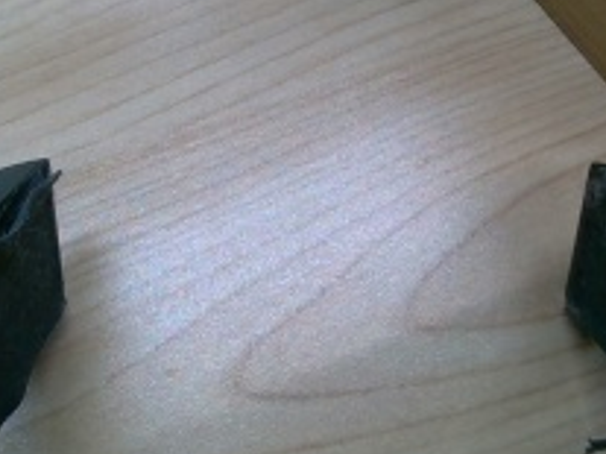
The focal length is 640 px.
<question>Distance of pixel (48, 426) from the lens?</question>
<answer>roughly 9.2 cm</answer>
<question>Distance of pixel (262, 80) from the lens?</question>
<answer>roughly 11.8 cm</answer>
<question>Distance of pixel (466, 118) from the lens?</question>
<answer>roughly 11.8 cm</answer>
